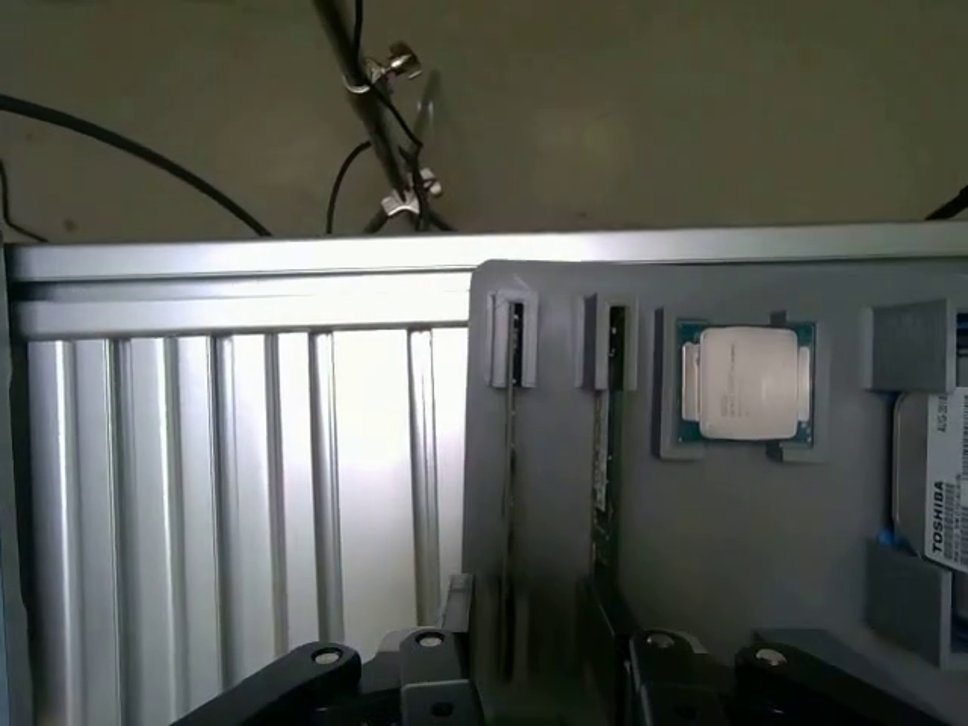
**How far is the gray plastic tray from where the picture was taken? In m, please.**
Maybe 0.235 metres.

